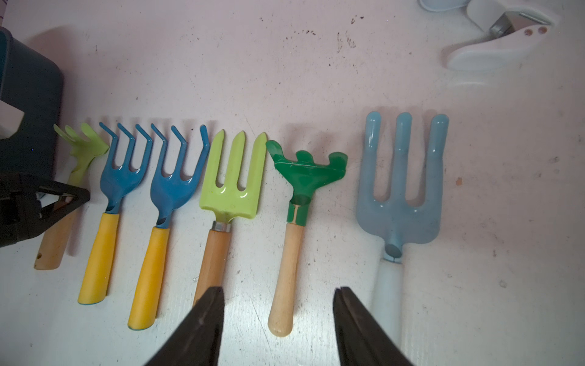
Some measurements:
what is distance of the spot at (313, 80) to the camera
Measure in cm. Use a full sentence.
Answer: The spot at (313, 80) lies at roughly 22.2 centimeters from the camera.
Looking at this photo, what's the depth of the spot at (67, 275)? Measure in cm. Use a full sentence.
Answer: The camera sees the spot at (67, 275) at a depth of 28.0 centimeters.
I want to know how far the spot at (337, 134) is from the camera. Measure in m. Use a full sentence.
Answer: The spot at (337, 134) has a depth from the camera of 0.207 meters.
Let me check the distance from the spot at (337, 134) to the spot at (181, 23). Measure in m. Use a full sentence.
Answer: The vector from the spot at (337, 134) to the spot at (181, 23) has a length of 0.268 meters.
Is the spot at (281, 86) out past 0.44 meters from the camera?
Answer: No
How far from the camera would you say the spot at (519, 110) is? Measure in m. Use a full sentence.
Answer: From the viewpoint of this photo, the spot at (519, 110) is 0.170 meters away.
